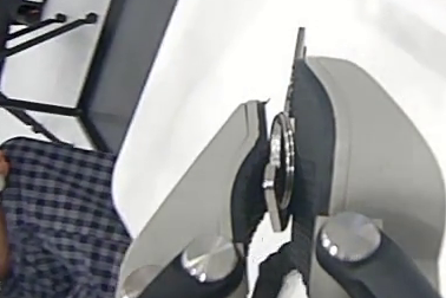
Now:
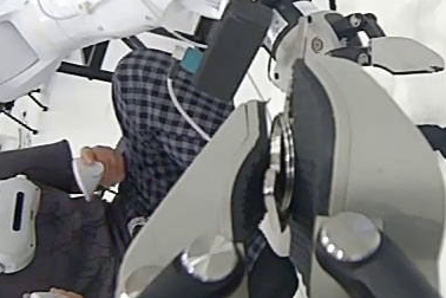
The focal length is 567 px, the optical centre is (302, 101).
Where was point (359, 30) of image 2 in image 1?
hidden
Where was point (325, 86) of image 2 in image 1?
on the gripper
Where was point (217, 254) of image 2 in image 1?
on the gripper
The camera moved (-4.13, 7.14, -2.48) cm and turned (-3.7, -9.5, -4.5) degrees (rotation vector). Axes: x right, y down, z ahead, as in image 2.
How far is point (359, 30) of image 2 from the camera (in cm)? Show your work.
Match in image 1: hidden, so can't triangulate
Depth ≈ 43.8 cm
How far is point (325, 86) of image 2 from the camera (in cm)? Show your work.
Match in image 1: it moves with the camera, so can't triangulate
Depth ≈ 11.4 cm
